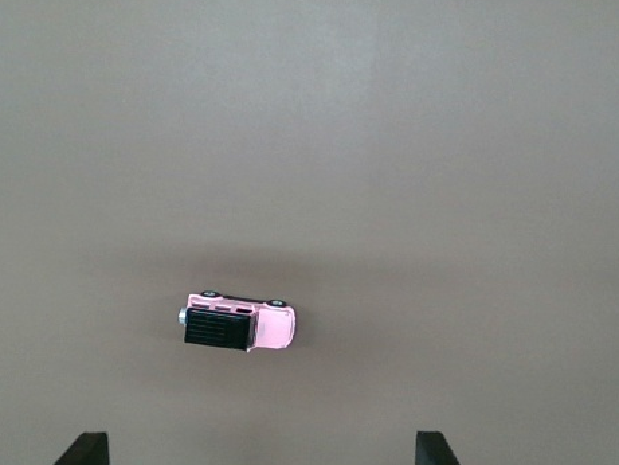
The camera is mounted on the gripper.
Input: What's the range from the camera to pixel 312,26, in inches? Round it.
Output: about 22 inches
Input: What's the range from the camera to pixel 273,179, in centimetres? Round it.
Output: about 60 centimetres
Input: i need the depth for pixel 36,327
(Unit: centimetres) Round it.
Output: about 63 centimetres
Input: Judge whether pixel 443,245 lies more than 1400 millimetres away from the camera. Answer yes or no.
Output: no
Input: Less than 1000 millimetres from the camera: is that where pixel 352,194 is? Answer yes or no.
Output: yes
